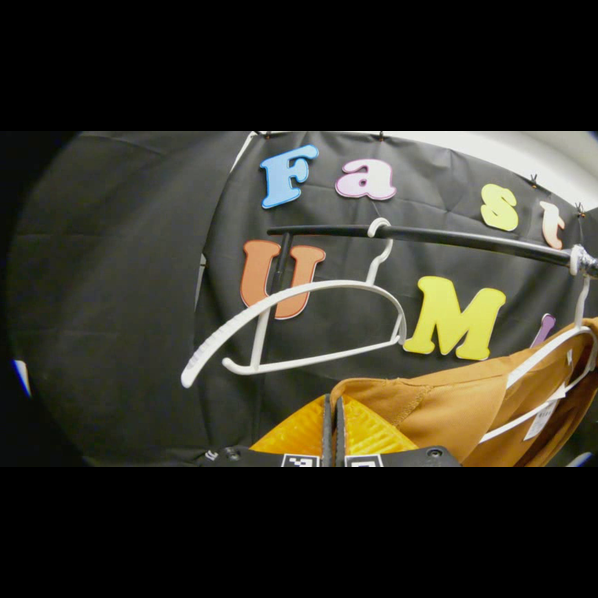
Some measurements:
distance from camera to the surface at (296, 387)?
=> ~716mm
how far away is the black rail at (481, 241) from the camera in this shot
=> ~131mm
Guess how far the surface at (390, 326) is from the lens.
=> ~627mm
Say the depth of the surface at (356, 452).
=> ~68mm
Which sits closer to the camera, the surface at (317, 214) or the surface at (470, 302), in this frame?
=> The surface at (470, 302)
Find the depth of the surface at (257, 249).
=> ~755mm
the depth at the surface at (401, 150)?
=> ~588mm
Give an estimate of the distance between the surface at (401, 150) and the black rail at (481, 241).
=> ~777mm
